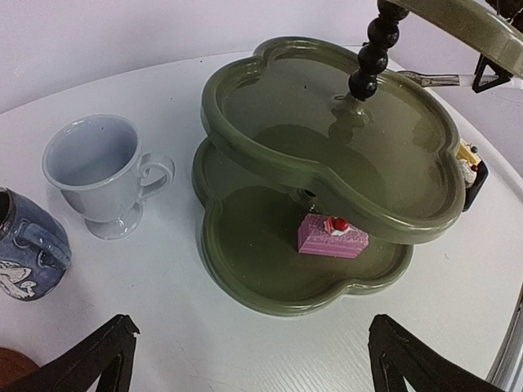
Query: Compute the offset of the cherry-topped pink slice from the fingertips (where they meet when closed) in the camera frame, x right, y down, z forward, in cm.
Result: 7.4, -0.9, 16.2
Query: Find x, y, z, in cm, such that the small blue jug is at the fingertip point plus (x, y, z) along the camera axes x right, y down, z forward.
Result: -18.1, -1.0, 7.2
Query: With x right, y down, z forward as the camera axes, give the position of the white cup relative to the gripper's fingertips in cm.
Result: -15.5, -7.6, 14.7
